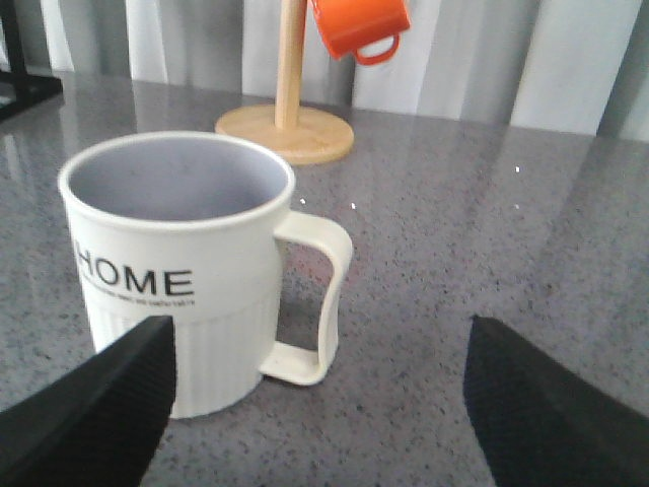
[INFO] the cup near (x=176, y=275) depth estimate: 162 millimeters
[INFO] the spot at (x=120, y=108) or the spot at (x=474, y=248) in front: The spot at (x=474, y=248)
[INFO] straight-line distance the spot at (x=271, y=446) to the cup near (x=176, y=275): 84 millimeters
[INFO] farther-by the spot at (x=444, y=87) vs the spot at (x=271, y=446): 363 millimeters
